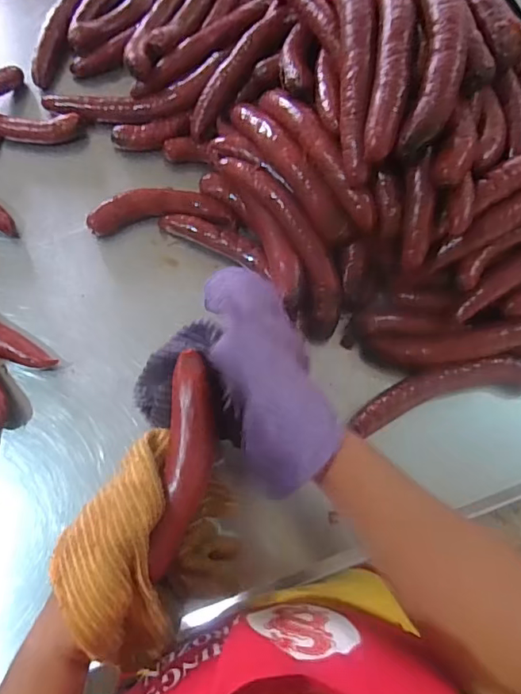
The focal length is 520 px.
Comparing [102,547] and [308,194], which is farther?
[308,194]

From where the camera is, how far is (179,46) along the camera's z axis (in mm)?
767

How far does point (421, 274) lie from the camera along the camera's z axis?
0.680 meters

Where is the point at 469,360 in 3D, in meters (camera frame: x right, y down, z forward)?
(0.265, 0.017, 0.677)

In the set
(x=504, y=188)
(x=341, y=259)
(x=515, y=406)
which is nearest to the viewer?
(x=504, y=188)

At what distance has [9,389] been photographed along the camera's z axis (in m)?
0.675

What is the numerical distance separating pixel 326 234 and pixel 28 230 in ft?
1.446

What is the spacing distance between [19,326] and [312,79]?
1.650 feet

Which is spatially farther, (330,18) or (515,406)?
(515,406)

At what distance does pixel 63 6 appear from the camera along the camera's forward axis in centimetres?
81.5

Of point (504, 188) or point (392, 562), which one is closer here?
point (392, 562)

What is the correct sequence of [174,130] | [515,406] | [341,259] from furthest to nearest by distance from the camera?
1. [515,406]
2. [174,130]
3. [341,259]

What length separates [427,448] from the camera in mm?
901

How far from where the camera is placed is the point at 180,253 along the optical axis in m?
0.747

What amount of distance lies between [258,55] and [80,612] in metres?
0.715

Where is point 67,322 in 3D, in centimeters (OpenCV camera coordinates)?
(-27.3, -3.4, 71.2)

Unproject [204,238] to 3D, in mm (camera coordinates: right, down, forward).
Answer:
(-81, -156, 737)

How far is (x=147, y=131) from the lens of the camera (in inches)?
30.46

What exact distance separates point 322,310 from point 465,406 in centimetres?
35.8

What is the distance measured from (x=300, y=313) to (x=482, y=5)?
1.430 feet

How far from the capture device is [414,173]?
2.019ft

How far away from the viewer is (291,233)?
2.219ft

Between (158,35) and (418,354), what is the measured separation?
60.1 centimetres
